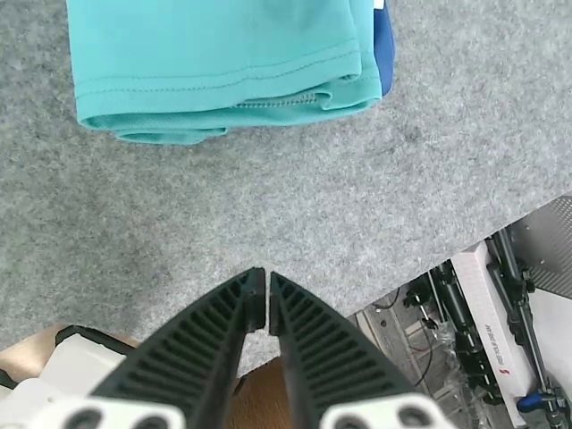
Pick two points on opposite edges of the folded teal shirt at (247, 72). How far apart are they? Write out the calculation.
Physical span ~ 16.3 cm
Edges: (72, 72), (392, 72)
Span in pixels = 392 - 72 = 320 px
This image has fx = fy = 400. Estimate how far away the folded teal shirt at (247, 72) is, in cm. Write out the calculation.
Depth = focal length * physical span / span in pixels = 400 * 16.3 / 320 = 20.4 cm
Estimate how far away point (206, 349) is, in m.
0.096
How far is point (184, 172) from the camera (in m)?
0.255
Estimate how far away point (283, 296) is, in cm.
12.2
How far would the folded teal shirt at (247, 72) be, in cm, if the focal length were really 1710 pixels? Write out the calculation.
Depth = focal length * physical span / span in pixels = 1710 * 16.3 / 320 = 87.1 cm
